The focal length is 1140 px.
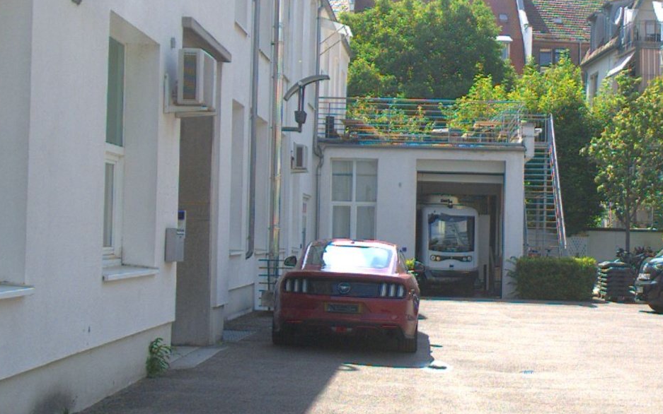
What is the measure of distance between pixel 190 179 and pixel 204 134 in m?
0.56

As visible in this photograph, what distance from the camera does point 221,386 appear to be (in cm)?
1100

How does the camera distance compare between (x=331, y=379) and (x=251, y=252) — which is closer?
(x=331, y=379)

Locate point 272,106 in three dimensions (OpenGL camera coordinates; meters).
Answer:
(-1.17, 1.91, -23.08)

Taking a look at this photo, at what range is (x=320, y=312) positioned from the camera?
46.7 ft

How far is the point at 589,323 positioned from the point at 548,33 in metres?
56.9

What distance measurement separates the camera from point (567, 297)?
28.9m

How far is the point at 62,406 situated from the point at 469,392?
4233mm

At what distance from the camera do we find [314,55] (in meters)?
31.2

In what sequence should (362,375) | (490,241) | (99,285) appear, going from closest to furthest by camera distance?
(99,285) < (362,375) < (490,241)

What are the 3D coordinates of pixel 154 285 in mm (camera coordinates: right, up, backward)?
(-1689, -713, -11231)

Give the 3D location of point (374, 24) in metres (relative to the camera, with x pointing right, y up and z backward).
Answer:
(2.51, 10.05, -66.05)

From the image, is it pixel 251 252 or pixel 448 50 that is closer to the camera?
pixel 251 252

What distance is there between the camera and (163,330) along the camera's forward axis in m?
11.8

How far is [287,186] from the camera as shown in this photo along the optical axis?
25.5 m

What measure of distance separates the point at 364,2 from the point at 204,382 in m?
67.9

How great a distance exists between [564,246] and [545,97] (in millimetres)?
10001

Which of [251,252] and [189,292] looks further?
[251,252]

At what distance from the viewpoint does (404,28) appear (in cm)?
6234

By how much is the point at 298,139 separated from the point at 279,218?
219 inches

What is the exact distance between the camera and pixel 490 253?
3568 cm

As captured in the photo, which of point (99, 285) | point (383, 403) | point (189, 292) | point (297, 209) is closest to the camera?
point (99, 285)

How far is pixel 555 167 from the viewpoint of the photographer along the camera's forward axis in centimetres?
3770
